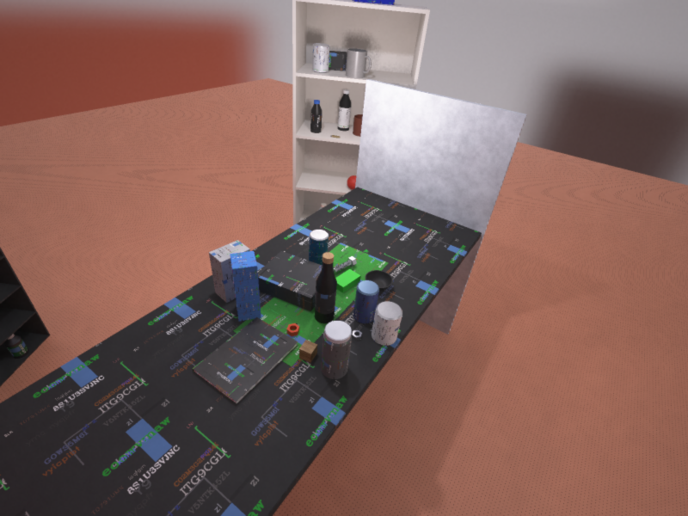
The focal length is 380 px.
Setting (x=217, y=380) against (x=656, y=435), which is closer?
(x=217, y=380)

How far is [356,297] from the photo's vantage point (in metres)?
1.099

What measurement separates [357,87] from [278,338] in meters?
1.418

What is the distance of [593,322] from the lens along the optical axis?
2162mm

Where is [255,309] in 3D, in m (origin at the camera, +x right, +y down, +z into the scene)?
(-0.257, 0.149, 1.095)

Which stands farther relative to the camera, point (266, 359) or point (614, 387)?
point (614, 387)

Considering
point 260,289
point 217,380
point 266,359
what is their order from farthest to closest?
1. point 260,289
2. point 266,359
3. point 217,380

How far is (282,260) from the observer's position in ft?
4.142

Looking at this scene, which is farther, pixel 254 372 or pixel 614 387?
pixel 614 387

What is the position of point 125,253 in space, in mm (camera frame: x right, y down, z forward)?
(-1357, -29, 2339)

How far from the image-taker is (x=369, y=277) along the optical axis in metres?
1.292

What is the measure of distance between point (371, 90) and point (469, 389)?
1.407 meters

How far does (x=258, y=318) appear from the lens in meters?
1.101

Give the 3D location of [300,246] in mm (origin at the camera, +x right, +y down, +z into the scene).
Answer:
(-166, -44, 1436)

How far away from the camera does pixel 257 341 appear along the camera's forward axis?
3.384 ft

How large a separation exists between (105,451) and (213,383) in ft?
0.803

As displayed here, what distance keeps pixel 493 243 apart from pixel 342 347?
7.191ft

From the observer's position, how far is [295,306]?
46.11 inches

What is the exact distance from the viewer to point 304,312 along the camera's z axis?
1.153 metres

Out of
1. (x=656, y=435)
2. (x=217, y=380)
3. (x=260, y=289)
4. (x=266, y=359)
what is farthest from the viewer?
(x=656, y=435)

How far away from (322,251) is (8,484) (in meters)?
0.933

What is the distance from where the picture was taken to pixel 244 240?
2551 millimetres

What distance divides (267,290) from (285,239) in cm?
32.1
